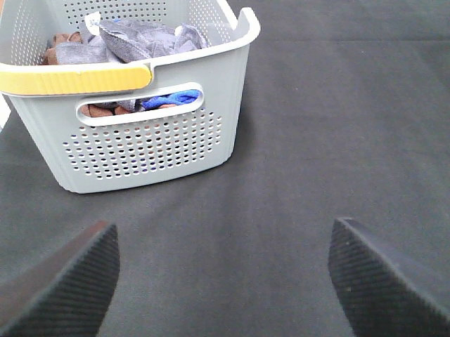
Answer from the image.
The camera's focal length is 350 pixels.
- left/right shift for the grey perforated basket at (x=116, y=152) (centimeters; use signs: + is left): 11.3
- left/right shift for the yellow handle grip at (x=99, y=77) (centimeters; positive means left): 10.1
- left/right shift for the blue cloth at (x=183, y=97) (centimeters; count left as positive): 4.8
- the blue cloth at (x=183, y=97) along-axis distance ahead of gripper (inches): 14.0
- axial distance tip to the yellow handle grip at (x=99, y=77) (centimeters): 19.6
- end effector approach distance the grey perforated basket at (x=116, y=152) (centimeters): 25.5
